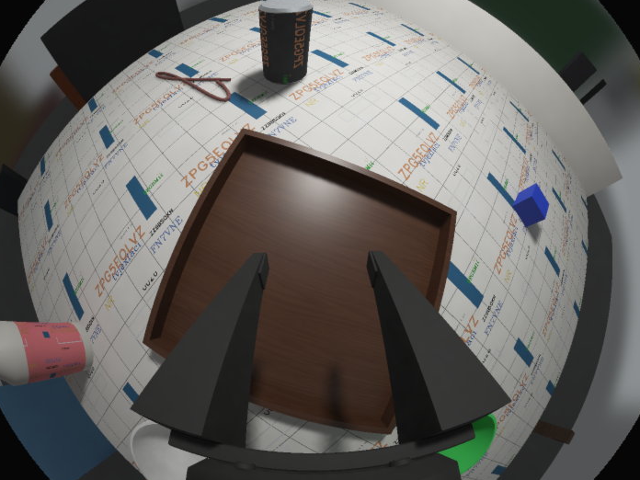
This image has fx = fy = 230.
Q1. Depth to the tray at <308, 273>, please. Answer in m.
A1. about 0.209 meters

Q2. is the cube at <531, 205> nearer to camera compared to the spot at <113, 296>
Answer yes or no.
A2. no

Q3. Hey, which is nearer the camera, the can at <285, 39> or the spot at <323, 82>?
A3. the can at <285, 39>

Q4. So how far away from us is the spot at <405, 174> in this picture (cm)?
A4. about 25.1 centimeters

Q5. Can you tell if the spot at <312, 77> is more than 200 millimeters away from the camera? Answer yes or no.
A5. yes

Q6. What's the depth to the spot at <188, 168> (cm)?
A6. about 22.5 centimeters

